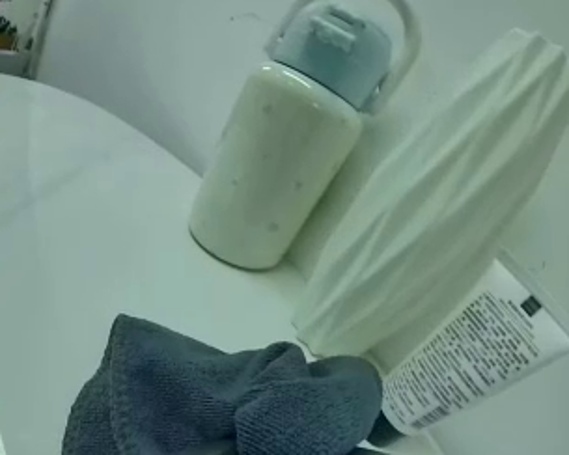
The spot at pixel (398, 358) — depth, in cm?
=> 14.7 centimetres.
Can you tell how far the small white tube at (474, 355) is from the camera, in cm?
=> 10.3 centimetres.
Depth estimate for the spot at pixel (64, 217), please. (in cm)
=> 16.0 centimetres.
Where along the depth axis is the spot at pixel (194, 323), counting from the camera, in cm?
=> 14.3 centimetres.
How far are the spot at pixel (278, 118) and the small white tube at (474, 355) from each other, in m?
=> 0.160 metres.
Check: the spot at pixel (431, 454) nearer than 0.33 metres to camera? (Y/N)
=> Y.
